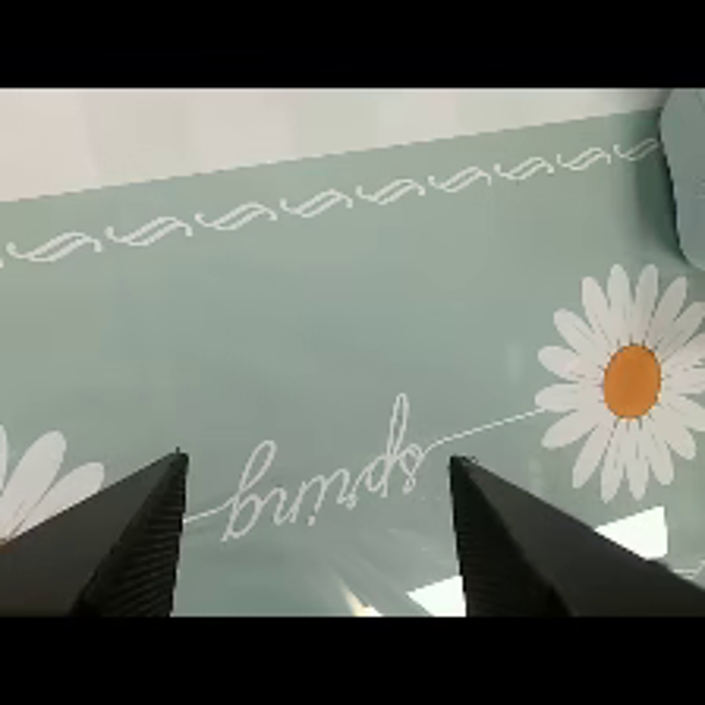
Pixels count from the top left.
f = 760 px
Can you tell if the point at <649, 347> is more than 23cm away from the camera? yes
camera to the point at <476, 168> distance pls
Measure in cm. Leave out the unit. 33.7
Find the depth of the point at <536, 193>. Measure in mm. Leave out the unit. 350
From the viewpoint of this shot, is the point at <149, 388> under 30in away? yes
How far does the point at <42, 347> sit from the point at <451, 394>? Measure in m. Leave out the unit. 0.175
